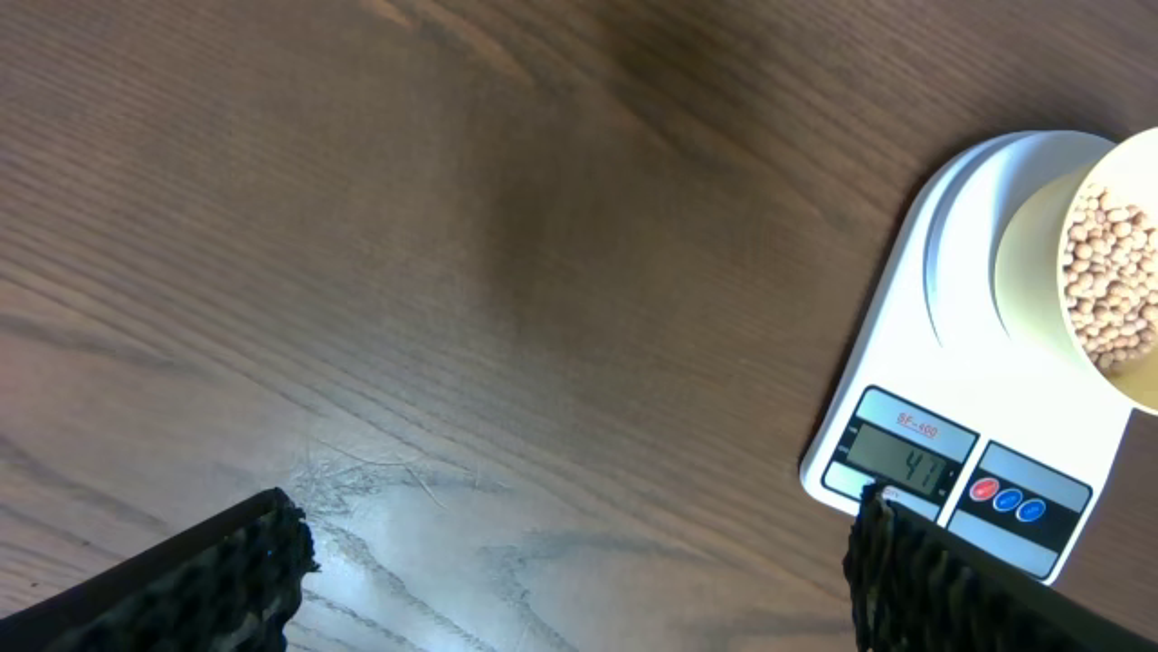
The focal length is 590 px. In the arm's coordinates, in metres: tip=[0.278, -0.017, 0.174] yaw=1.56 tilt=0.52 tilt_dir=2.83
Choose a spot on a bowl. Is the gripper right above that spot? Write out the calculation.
Bowl: at (1032, 250)
Going straight down, the gripper lands at: (514, 414)
Error right in the picture ≈ 0.208 m
Error up in the picture ≈ 0.074 m
Picture right, in the arm's axes = (cos(yaw), sin(yaw)) = (cos(1.56), sin(1.56)) = (0.011, 1.000)
Picture up, in the arm's axes = (-sin(yaw), cos(yaw)) = (-1.000, 0.011)
Move = error right × picture right + error up × picture up = 0.208 × (0.011, 1.000) + 0.074 × (-1.000, 0.011) = (-0.072, 0.209) m
New position = tip + move = (0.278, -0.017) + (-0.072, 0.209) = (0.206, 0.192) m
Distance to move = √((-0.072)² + 0.209²) = 0.221 m
Lined up (within 0.02 m)? 0.221 ≥ 0.02, so no
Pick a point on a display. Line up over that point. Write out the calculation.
Display: at (882, 453)
Going straight down, the gripper lands at: (514, 414)
Error right in the picture ≈ 0.176 m
Error up in the picture ≈ -0.018 m
Picture right, in the arm's axes = (cos(yaw), sin(yaw)) = (cos(1.56), sin(1.56)) = (0.011, 1.000)
Picture up, in the arm's axes = (-sin(yaw), cos(yaw)) = (-1.000, 0.011)
Move = error right × picture right + error up × picture up = 0.176 × (0.011, 1.000) + (-0.018) × (-1.000, 0.011) = (0.020, 0.176) m
New position = tip + move = (0.278, -0.017) + (0.020, 0.176) = (0.298, 0.159) m
Distance to move = √(0.020² + 0.176²) = 0.177 m
Lined up before the move (within 0.02 m)? 0.177 ≥ 0.02, so no
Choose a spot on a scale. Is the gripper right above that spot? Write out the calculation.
Scale: at (967, 422)
Going straight down, the gripper lands at: (514, 414)
Error right in the picture ≈ 0.220 m
Error up in the picture ≈ -0.003 m
Picture right, in the arm's axes = (cos(yaw), sin(yaw)) = (cos(1.56), sin(1.56)) = (0.011, 1.000)
Picture up, in the arm's axes = (-sin(yaw), cos(yaw)) = (-1.000, 0.011)
Move = error right × picture right + error up × picture up = 0.220 × (0.011, 1.000) + (-0.003) × (-1.000, 0.011) = (0.005, 0.220) m
New position = tip + move = (0.278, -0.017) + (0.005, 0.220) = (0.283, 0.203) m
Distance to move = √(0.005² + 0.220²) = 0.220 m
Lined up (within 0.02 m)? 0.220 ≥ 0.02, so no
